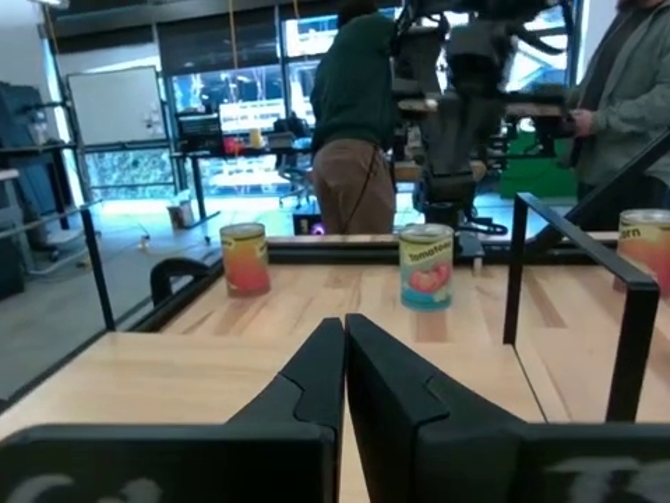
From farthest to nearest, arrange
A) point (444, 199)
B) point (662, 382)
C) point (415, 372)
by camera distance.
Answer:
point (444, 199) > point (662, 382) > point (415, 372)

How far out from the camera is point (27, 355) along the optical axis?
219.2 centimetres

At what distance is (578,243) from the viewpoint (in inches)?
9.87

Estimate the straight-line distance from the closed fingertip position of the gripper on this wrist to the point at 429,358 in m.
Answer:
0.306

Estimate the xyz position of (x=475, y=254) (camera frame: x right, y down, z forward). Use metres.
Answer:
(0.218, 0.006, 0.729)

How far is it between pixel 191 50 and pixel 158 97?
1.734 ft

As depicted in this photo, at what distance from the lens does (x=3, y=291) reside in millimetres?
2934

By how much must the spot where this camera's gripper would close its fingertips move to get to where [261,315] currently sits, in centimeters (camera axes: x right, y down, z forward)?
(-10.0, 6.4, 48.6)

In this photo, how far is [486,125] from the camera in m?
0.497

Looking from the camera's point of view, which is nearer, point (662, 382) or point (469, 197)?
point (662, 382)

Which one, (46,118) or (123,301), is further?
(46,118)

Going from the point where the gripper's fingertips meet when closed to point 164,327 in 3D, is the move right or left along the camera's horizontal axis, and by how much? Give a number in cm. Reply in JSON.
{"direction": "left", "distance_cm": 22.5}

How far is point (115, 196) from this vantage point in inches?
174.17

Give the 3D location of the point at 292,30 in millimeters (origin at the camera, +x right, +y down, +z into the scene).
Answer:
(-388, -1982, 4038)

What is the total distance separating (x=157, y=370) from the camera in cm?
38.9

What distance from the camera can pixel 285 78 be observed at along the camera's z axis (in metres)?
4.082

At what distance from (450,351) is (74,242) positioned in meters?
4.065

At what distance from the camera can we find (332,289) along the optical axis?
672mm

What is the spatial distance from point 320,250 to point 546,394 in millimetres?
487

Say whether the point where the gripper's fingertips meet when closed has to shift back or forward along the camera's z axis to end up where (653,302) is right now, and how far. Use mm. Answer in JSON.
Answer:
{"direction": "forward", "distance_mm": 77}

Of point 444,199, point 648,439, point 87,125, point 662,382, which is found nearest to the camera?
point 648,439

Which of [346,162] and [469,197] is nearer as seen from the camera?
[469,197]

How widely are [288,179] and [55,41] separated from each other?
2.693 metres

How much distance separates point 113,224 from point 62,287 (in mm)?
1340

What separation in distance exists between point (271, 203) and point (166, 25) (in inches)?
75.20

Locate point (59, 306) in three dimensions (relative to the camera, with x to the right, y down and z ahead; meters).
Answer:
(-1.787, 0.358, 2.777)

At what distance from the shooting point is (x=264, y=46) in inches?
160.45
